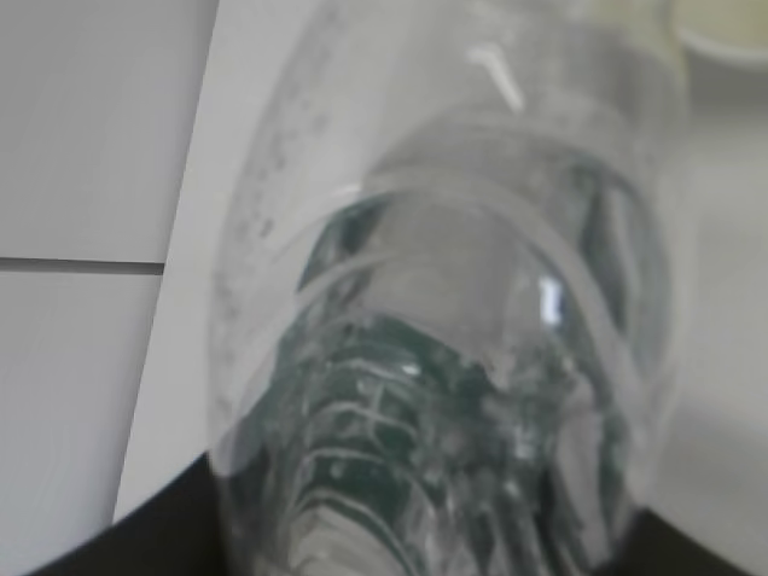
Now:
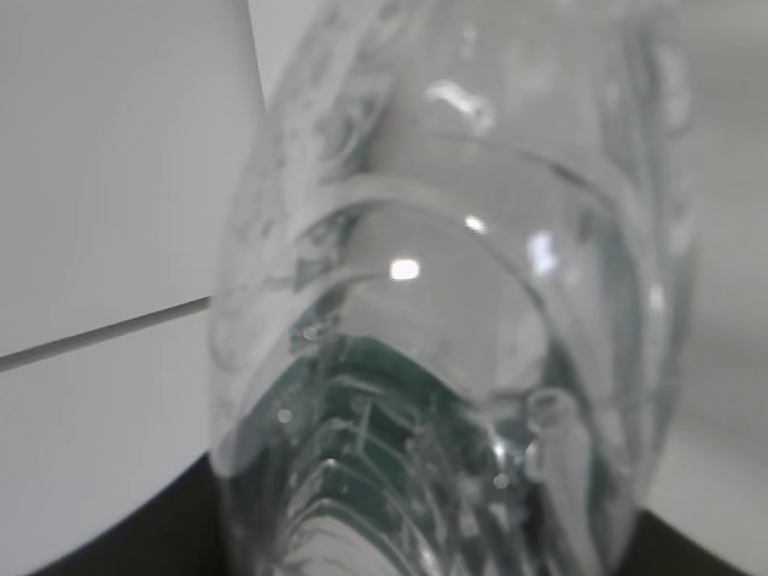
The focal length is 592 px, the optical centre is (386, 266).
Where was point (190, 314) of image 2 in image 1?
[34, 268]
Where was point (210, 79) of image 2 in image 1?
[152, 40]
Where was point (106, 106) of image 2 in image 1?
[30, 22]
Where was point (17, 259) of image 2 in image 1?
out of view
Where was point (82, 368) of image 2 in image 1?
out of view
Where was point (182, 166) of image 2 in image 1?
[88, 112]
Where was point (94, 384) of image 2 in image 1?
out of view
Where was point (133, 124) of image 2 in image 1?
[51, 51]
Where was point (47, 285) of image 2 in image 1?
out of view
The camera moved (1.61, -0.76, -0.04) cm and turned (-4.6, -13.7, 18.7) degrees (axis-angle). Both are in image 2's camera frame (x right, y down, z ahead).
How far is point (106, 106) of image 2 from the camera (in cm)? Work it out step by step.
Match in image 1: (30, 22)
Lens distortion: small
With the camera's turn undone = (30, 22) rotated by (4.6, 13.7, -18.7) degrees = (134, 93)
Disparity in x = 134 - 106 = 28 px
Pixels from centre = 134 - 386 = -252 px
Depth = (focal length × move right - pixels from centre × move ahead) / disparity = (592 × 1.61 - (-252) × (-0.04)) / 28 = (953.12 - 10.08) / 28 = 943.04 / 28 = 33.7 cm
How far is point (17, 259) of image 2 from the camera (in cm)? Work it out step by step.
Match in image 1: out of view, so can't triangulate
Depth by eye ≈ 31.2 cm
